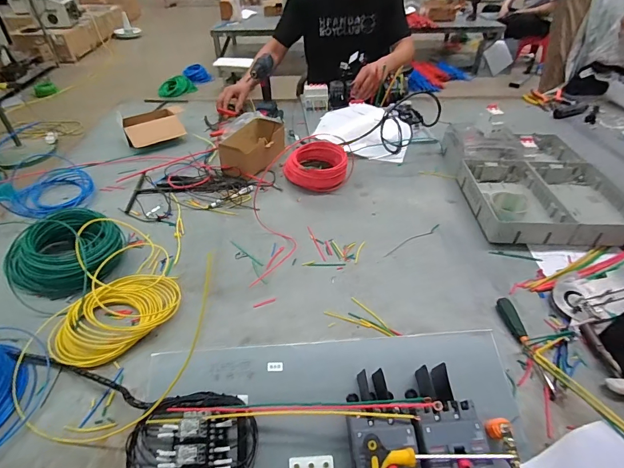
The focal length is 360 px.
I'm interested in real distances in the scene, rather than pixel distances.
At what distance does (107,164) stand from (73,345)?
716 mm

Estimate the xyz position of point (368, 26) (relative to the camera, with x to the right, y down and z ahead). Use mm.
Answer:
(228, -848, 1566)

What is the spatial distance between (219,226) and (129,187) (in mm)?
319

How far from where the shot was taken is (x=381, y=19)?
1562 millimetres

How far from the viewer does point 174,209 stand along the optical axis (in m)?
0.944

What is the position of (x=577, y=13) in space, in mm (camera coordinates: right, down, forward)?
(1262, -1044, 1846)

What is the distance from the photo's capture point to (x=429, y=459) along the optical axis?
1.337ft

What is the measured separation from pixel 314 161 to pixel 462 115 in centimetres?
60.5

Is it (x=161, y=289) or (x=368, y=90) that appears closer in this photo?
(x=161, y=289)

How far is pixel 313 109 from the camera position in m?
1.444

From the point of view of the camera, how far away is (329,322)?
674mm

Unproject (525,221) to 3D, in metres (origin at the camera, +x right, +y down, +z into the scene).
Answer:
(0.481, -0.025, 0.837)

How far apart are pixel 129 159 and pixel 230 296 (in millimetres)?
710

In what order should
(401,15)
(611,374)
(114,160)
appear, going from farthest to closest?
1. (401,15)
2. (114,160)
3. (611,374)

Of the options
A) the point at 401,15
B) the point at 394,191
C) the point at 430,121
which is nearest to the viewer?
the point at 394,191

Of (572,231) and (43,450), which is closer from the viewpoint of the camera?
(43,450)

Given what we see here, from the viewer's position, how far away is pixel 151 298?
69.1 cm

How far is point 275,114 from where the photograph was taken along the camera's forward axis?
138.3 centimetres

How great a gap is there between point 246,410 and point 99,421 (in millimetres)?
235

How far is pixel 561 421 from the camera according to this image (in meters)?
0.535

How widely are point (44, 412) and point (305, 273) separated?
1.644ft

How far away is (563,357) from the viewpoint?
0.616 metres

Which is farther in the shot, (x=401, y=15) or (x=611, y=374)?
(x=401, y=15)
